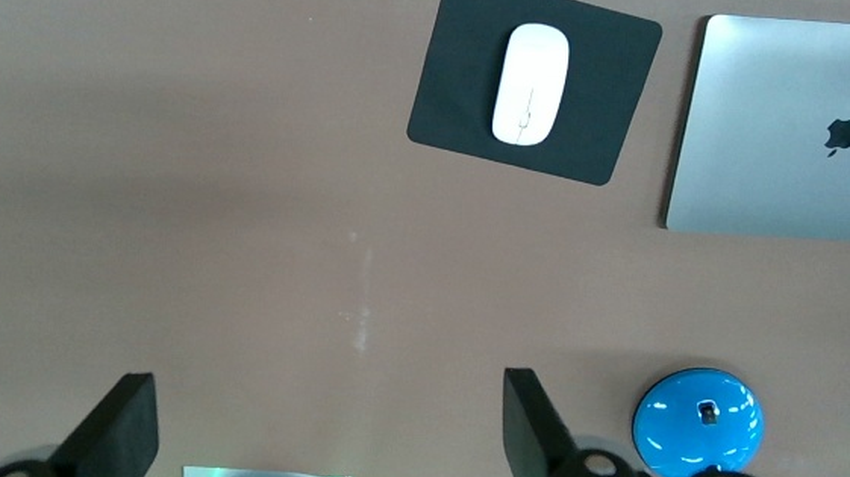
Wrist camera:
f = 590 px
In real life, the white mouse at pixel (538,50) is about 11.2cm long.
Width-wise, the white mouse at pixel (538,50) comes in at 5.9cm.
